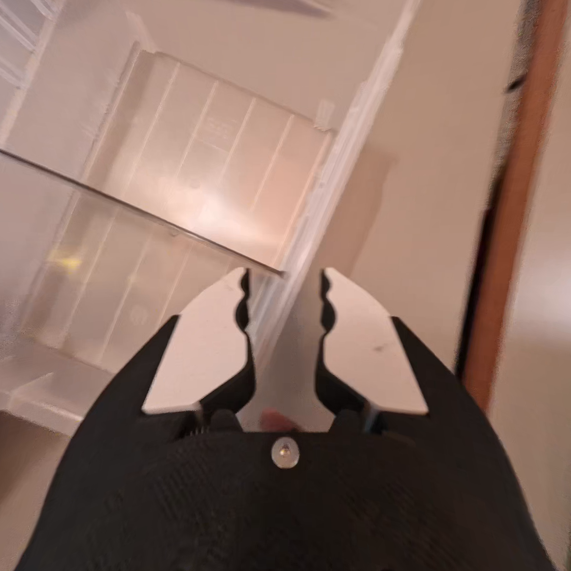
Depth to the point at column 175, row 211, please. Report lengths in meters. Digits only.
0.204
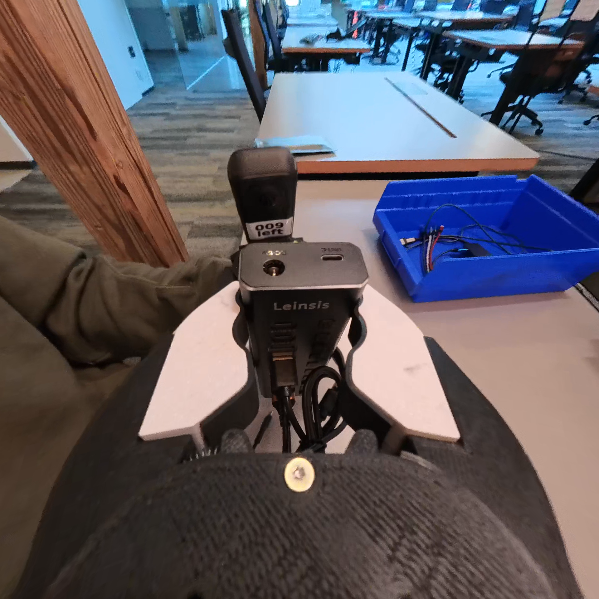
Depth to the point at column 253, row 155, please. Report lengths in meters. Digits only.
0.156
